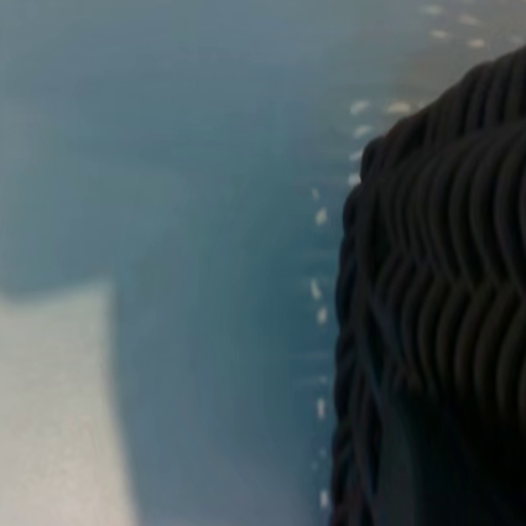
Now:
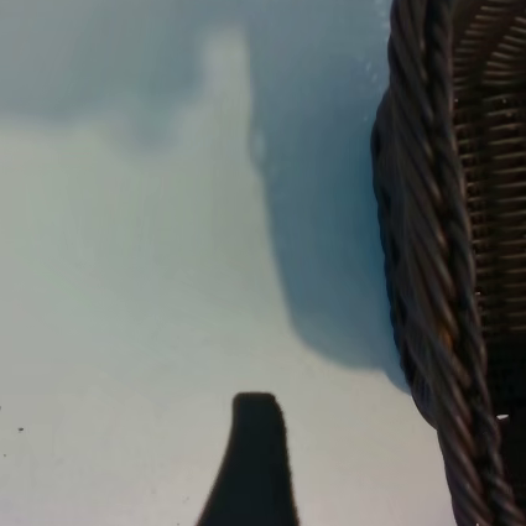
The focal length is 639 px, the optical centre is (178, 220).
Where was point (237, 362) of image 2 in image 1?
out of view
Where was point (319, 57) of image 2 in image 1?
[310, 43]
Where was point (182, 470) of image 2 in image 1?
out of view
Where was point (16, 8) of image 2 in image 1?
out of view
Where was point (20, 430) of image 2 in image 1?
out of view
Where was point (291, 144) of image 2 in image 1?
[251, 186]
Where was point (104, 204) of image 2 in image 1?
out of view
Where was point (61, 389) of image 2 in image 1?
out of view
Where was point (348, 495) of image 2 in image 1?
out of view
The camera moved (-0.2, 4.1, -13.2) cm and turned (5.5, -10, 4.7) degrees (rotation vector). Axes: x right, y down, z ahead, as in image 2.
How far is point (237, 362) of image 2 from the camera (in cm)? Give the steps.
Same point in image 1: out of view, so can't triangulate
Depth ≈ 30.2 cm
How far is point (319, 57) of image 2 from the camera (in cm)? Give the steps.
Same point in image 1: (310, 43)
Lens distortion: small
Corrected for the turn = (310, 43) rotated by (-5.5, 10, -4.7) degrees = (414, 85)
Disparity in x = 414 - 319 = 95 px
Pixels from centre = 414 - 178 = 236 px
Depth = (focal length · move right - pixels from centre · move ahead) / disparity = (639 · (-0.2) - 236 · (-13.2)) / 95 = (-127.8 - (-3115.2)) / 95 = 2987.4 / 95 = 31.4 cm
